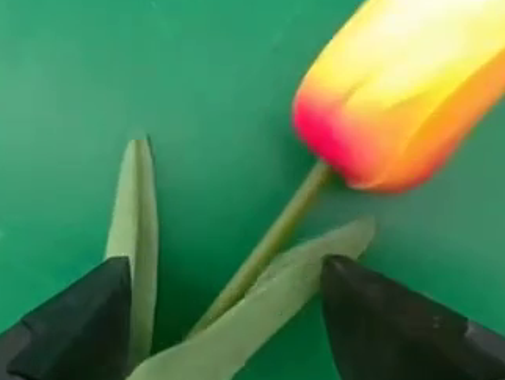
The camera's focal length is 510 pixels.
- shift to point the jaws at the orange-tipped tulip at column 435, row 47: 3.2 cm to the right / 4.9 cm up.
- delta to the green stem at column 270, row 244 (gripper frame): 1.0 cm to the right / 0.3 cm up / 1.0 cm forward.
